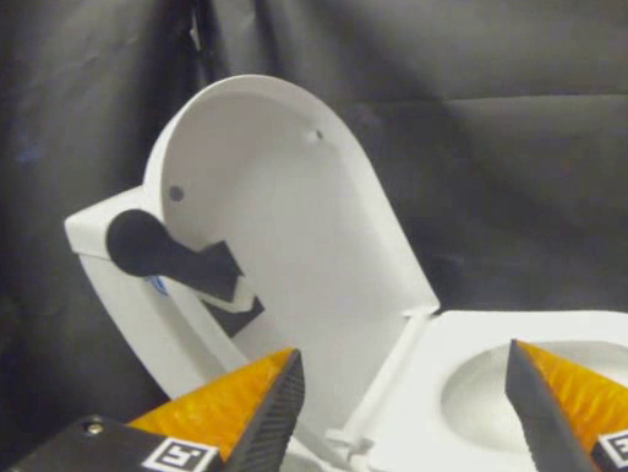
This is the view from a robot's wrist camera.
Input: Given pixel (164,300) and the black cloth wall at pixel (589,114), return the one closer to the camera.
Output: pixel (164,300)
Input: Which sits in front relative to the camera, pixel (429,264) or pixel (557,57)?
Output: pixel (557,57)
Input: Judge whether pixel (507,258) lies more than 42 in away from the camera. (Y/N)
Output: N
Input: how far between the black cloth wall at pixel (589,114) and pixel (164,300)
Output: 26.7 in
